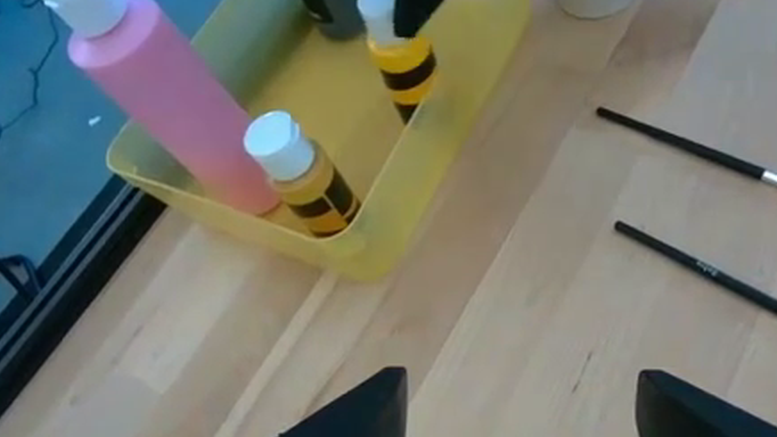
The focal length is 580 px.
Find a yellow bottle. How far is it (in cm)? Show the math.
Location: (403, 61)
Endpoints: (375, 60), (422, 37)
Apparent size = √((422 - 375)² + (60 - 37)²) = 52 px
Real size ≈ 2.9 cm
Distance = focal length × real size / apparent size = 580 × 2.9 / 52 = 32.3 cm
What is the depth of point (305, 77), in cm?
43.5
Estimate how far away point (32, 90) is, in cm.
199.2
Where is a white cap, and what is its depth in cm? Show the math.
Location: (277, 143)
Endpoints: (255, 120), (305, 171)
Apparent size = √((305 - 255)² + (171 - 120)²) = 71 px
Real size ≈ 3.3 cm
Distance = focal length × real size / apparent size = 580 × 3.3 / 71 = 27.0 cm
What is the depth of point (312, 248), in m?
0.308
